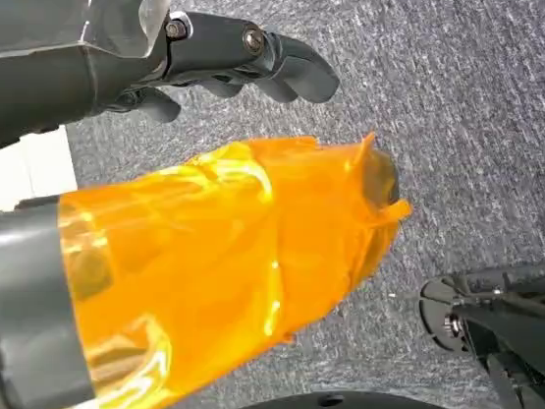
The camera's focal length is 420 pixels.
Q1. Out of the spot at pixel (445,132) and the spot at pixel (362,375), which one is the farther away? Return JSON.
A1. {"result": "spot at pixel (362,375)"}

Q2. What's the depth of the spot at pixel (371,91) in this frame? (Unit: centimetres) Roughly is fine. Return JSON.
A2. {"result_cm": 60}

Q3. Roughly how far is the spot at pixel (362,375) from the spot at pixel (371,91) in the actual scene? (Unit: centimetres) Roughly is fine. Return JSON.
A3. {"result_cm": 41}

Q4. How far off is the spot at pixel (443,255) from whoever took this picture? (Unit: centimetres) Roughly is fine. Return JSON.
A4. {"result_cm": 56}

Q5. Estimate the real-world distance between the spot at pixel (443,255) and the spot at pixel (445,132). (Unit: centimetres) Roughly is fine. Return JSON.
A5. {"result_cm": 16}

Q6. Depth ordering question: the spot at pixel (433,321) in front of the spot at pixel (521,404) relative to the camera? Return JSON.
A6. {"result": false}

